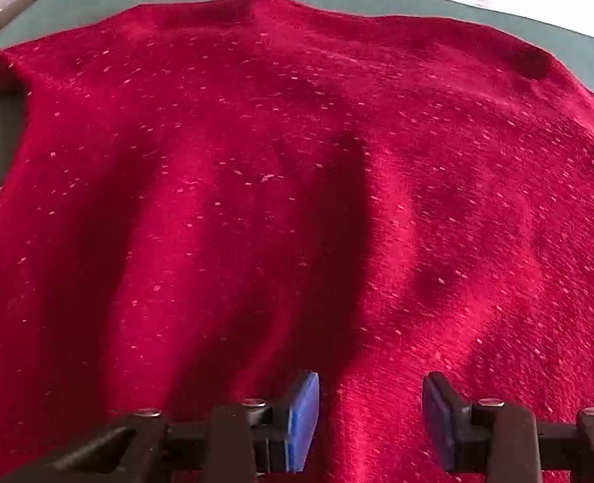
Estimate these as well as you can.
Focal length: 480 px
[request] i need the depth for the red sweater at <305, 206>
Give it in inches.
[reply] It's about 9.4 in away.
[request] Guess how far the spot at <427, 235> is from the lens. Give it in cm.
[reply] Roughly 23.5 cm from the viewpoint.
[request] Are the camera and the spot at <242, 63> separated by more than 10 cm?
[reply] yep
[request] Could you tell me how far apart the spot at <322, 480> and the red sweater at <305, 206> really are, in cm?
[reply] Roughly 13.3 cm in a straight line.
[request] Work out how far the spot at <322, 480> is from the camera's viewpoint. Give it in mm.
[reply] Somewhere near 152 mm.
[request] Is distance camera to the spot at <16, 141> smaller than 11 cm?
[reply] nope
